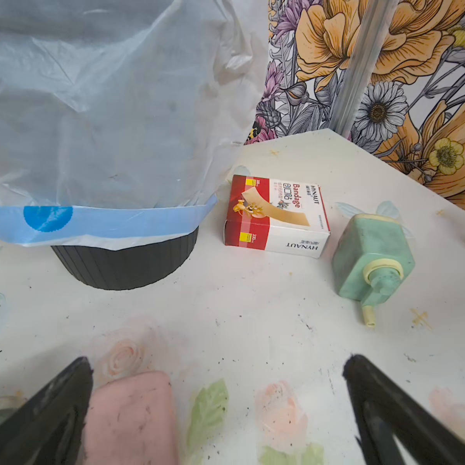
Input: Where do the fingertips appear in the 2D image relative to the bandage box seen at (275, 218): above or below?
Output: below
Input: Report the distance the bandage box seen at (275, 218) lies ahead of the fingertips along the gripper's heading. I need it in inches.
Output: 9.8 in
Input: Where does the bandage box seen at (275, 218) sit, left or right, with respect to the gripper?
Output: right
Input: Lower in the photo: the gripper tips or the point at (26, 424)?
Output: the point at (26, 424)
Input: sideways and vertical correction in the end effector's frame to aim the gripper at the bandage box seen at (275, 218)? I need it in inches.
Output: 2.8 in right, 2.4 in down
